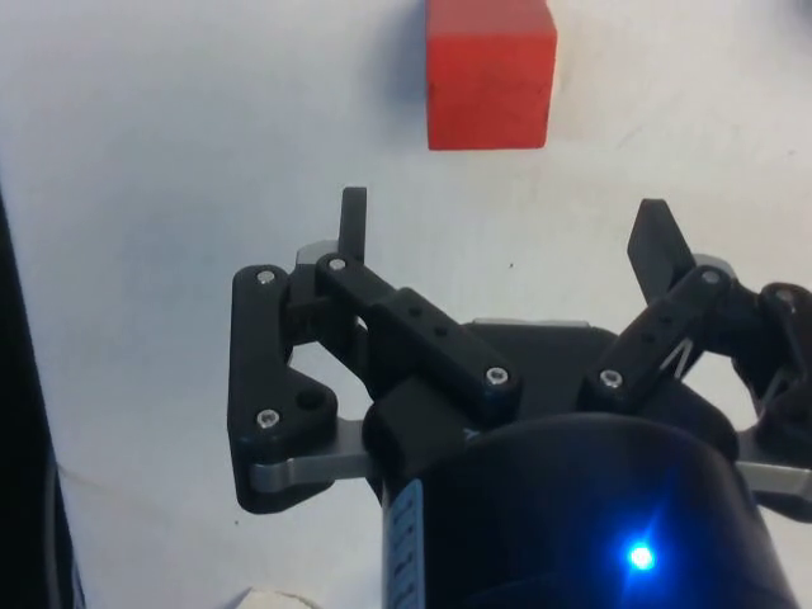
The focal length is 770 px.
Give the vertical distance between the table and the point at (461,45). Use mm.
53
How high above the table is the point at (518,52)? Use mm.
53
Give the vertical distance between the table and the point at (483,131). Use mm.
51
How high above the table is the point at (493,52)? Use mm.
53
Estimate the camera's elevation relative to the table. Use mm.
344
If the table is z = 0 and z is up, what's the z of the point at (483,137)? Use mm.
51
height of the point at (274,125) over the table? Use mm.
0
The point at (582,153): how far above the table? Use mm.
0
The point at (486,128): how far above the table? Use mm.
51
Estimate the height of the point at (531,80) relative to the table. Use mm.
53
